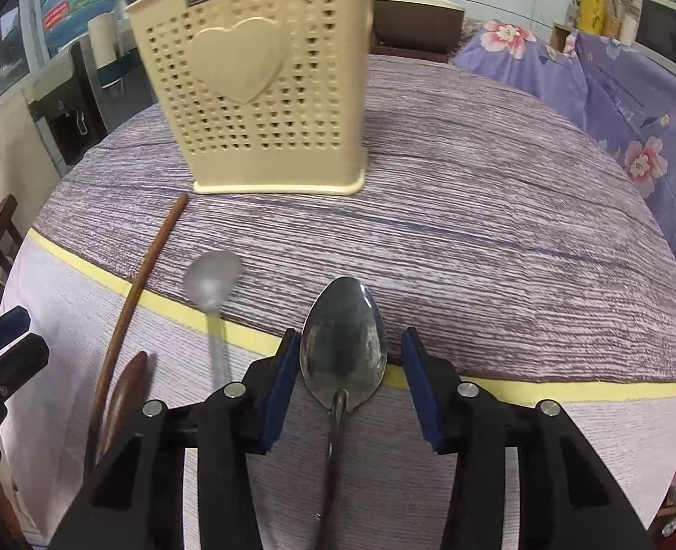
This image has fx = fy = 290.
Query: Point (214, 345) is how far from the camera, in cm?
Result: Depth: 13.1 centimeters.
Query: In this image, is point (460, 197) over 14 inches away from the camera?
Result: No
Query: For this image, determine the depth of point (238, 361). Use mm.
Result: The camera is 127 millimeters from point (238, 361).
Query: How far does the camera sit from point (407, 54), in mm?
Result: The camera is 509 millimeters from point (407, 54).
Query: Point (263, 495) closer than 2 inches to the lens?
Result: No
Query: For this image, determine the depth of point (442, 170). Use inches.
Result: Roughly 7.8 inches.
